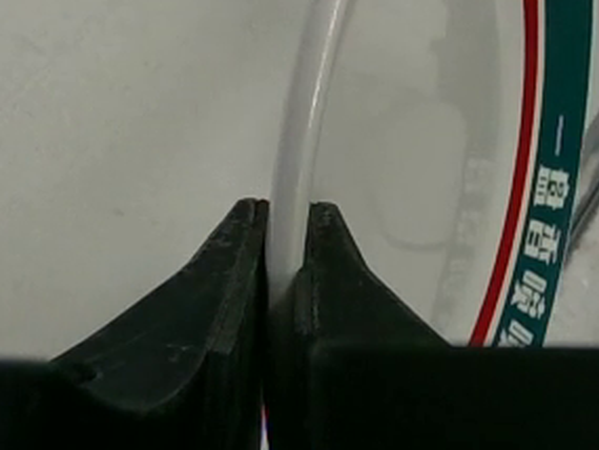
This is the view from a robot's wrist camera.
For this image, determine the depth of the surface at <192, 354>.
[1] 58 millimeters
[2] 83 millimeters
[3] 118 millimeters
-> [2] 83 millimeters
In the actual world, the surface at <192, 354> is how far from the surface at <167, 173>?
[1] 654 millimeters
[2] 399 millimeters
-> [2] 399 millimeters
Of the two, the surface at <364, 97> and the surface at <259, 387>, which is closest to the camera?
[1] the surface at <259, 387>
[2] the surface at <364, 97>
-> [1] the surface at <259, 387>
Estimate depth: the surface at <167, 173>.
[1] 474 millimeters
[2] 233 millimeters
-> [1] 474 millimeters
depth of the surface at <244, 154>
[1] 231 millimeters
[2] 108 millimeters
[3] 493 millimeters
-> [3] 493 millimeters
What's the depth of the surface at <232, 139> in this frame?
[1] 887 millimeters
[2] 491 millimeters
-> [2] 491 millimeters
